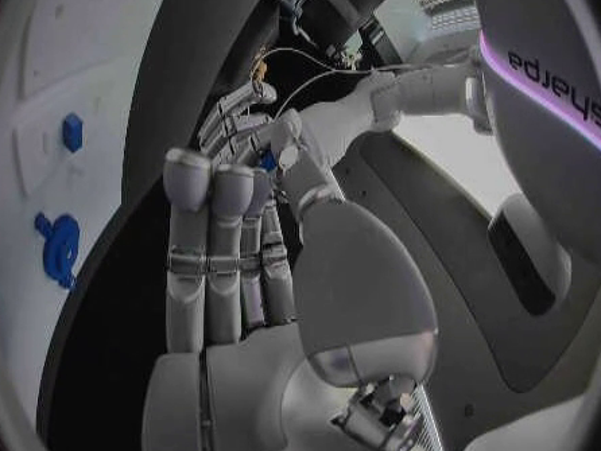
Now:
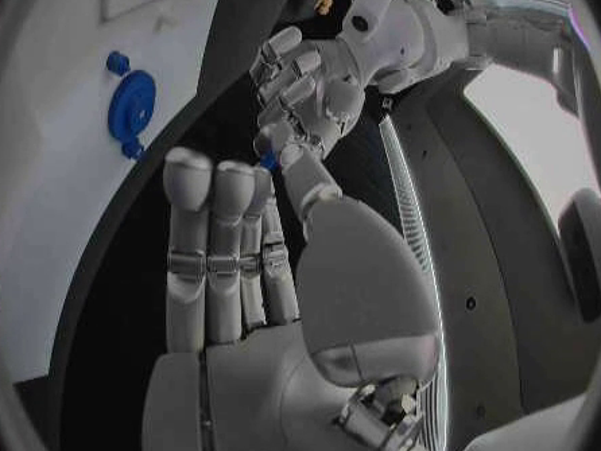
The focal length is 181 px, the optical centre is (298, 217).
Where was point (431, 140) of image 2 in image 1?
[368, 179]
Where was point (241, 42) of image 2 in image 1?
[163, 139]
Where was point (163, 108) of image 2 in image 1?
[89, 234]
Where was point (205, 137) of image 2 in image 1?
[144, 222]
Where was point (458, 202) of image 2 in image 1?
[401, 230]
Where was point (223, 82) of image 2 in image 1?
[149, 180]
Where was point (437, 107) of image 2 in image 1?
[369, 147]
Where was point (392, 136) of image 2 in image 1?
[332, 183]
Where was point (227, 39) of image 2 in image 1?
[145, 145]
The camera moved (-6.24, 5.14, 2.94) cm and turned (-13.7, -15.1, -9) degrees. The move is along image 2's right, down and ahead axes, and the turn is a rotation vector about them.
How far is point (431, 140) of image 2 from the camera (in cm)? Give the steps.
Same point in image 1: (368, 179)
Lens distortion: too large to triangulate
Depth by eye ≈ 171.8 cm
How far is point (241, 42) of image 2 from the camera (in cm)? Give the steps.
Same point in image 1: (163, 139)
Lens distortion: too large to triangulate
Depth by eye ≈ 33.8 cm
